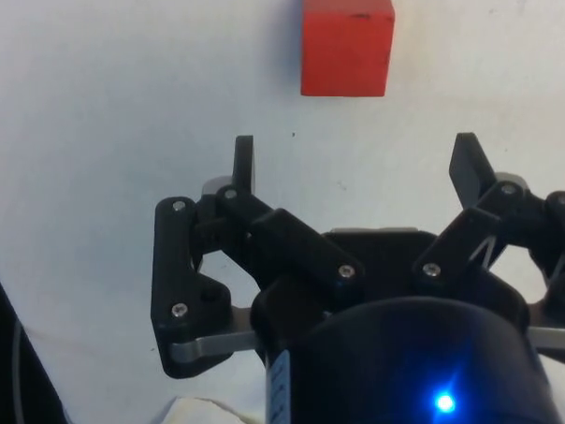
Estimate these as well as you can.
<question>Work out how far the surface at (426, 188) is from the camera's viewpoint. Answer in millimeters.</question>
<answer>About 436 mm from the camera.</answer>
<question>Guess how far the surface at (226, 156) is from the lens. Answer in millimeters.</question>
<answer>Somewhere near 423 mm.</answer>
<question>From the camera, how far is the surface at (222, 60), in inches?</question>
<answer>Maybe 14.7 in.</answer>
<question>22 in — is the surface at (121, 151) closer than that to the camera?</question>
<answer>Yes</answer>
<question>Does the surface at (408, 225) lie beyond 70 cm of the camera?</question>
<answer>No</answer>
